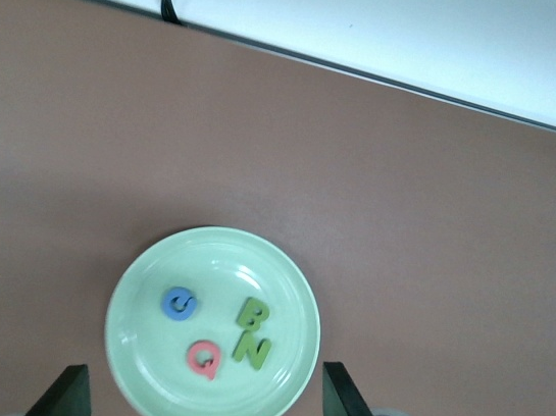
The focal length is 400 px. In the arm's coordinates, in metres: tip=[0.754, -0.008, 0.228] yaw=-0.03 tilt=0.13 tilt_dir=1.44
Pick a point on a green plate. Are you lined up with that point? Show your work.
Green plate: pixel (240, 277)
Spot straight below the gripper: (216, 290)
Gap right in the image ≈ 0.025 m
Gap up in the image ≈ 0.013 m
Image right, in the arm's axes = (cos(yaw), sin(yaw)) = (cos(-0.03), sin(-0.03)) = (1.000, -0.030)
Image up, in the arm's axes = (-sin(yaw), cos(yaw)) = (0.030, 1.000)
Move = gap right × image right + gap up × image up = 0.025 × (1.000, -0.030) + 0.013 × (0.030, 1.000) = (0.025, 0.012) m
Goal = tip + move = (0.754, -0.008) + (0.025, 0.012) = (0.779, 0.004) m
Distance to move = √(0.025² + 0.012²) = 0.028 m
Lined up (within 0.02 m)? 0.028 ≥ 0.02, so no
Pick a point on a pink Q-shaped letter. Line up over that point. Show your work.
Pink Q-shaped letter: pixel (207, 369)
Spot straight below the gripper: (216, 290)
Gap right in the image ≈ -0.009 m
Gap up in the image ≈ -0.076 m
Image right, in the arm's axes = (cos(yaw), sin(yaw)) = (cos(-0.03), sin(-0.03)) = (1.000, -0.030)
Image up, in the arm's axes = (-sin(yaw), cos(yaw)) = (0.030, 1.000)
Move = gap right × image right + gap up × image up = -0.009 × (1.000, -0.030) + (-0.076) × (0.030, 1.000) = (-0.011, -0.076) m
Goal = tip + move = (0.754, -0.008) + (-0.011, -0.076) = (0.743, -0.084) m
Distance to move = √((-0.011)² + (-0.076)²) = 0.077 m
Already lined up (within 0.02 m)? 0.077 ≥ 0.02, so no
